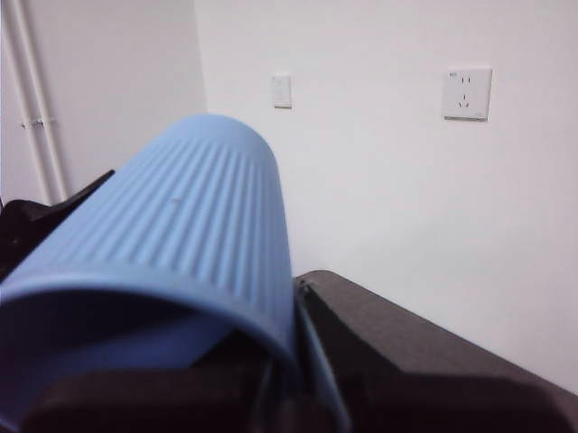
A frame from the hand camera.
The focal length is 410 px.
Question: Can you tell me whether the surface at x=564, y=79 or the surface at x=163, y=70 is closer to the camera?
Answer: The surface at x=564, y=79 is closer.

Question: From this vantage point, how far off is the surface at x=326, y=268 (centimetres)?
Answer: That's 114.1 centimeters.

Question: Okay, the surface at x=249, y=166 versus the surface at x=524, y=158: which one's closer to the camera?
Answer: The surface at x=249, y=166 is closest.

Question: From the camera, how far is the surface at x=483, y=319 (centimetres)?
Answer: 81.6 centimeters.

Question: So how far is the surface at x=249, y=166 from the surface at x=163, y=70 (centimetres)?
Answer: Close to 124.0 centimeters.

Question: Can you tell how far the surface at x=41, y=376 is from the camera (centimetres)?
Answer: That's 11.7 centimeters.

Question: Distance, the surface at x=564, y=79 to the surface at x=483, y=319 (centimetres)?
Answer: My estimate is 46.4 centimeters.

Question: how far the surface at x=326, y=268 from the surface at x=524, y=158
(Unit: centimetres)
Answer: That's roughly 60.4 centimeters.

